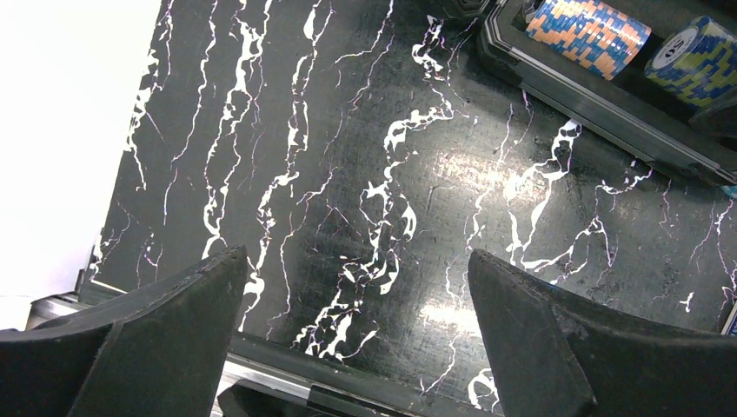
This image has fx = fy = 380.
Q: From where the camera stands, is the spot at pixel 657,83 or the spot at pixel 29,267 closer?
A. the spot at pixel 657,83
B. the spot at pixel 29,267
A: A. the spot at pixel 657,83
Q: which is deeper the spot at pixel 95,347 or the spot at pixel 135,176
A. the spot at pixel 135,176
B. the spot at pixel 95,347
A: A. the spot at pixel 135,176
Q: Say the depth of the spot at pixel 370,317.
A. 32.4 cm
B. 20.7 cm
C. 78.8 cm
D. 50.5 cm
A: A. 32.4 cm
